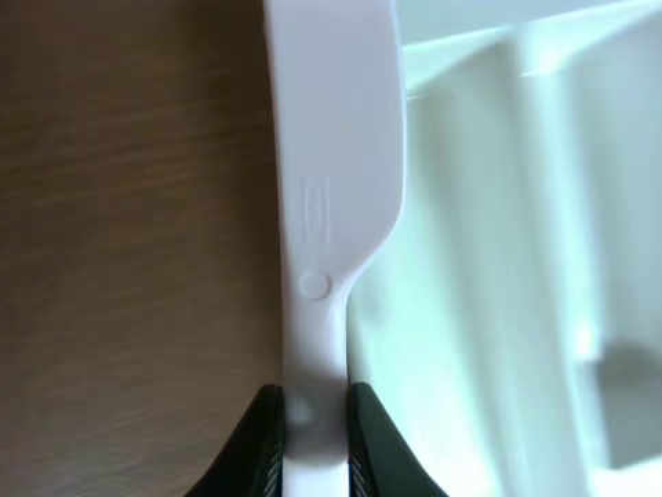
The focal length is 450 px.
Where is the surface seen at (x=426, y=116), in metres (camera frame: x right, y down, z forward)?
(0.044, -0.061, 0.209)

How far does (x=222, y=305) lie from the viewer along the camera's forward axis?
20.9 centimetres

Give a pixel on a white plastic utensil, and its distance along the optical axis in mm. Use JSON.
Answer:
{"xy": [333, 207], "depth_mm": 81}

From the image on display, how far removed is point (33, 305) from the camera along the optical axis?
19.7 cm

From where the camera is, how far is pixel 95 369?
20.3cm

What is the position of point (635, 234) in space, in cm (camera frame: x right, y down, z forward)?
(15.6, -0.7, 23.2)

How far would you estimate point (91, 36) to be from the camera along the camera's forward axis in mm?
190

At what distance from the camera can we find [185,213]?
0.203 meters

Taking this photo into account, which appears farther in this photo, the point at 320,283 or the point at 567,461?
the point at 567,461

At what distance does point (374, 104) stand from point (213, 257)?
0.478 feet

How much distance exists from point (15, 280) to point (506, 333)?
232 millimetres

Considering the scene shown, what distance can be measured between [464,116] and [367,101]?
5.84 inches

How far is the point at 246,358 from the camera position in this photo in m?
0.213

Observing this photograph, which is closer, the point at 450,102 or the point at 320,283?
the point at 320,283

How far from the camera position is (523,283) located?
8.76 inches

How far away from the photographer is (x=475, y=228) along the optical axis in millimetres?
218

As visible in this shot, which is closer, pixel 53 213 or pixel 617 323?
pixel 53 213

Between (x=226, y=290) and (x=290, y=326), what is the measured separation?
0.129 m
